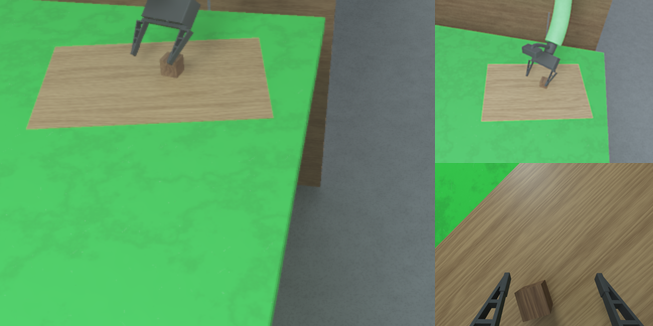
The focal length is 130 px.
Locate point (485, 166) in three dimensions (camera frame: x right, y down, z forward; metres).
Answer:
(-0.091, -0.122, 0.200)

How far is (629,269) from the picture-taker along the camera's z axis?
0.504 feet

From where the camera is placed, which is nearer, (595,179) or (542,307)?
(542,307)

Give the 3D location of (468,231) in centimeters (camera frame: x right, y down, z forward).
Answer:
(-11.2, -1.9, 19.1)

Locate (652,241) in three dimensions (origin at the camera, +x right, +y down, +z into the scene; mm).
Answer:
(128, -4, 153)

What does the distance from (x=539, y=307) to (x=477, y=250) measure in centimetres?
11.9

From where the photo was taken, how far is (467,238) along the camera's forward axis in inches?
7.50

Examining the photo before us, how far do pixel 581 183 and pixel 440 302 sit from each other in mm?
260

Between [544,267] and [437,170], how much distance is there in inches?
9.42

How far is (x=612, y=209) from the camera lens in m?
0.164

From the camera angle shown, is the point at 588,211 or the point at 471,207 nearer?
the point at 588,211

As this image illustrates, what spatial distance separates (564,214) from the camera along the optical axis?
0.172 m

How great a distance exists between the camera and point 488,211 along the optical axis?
0.190m

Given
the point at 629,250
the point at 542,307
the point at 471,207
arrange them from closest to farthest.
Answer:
1. the point at 542,307
2. the point at 629,250
3. the point at 471,207

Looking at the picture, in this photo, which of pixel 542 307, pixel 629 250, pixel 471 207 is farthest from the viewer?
pixel 471 207

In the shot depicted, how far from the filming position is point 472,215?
0.634 feet

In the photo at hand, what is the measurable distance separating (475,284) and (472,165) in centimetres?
18.4

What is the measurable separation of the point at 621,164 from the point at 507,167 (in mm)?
160

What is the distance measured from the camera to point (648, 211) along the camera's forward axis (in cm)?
15.7

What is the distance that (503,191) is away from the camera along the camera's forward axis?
19.0cm

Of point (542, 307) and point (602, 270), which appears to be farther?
point (602, 270)

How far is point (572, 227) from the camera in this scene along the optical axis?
0.554ft
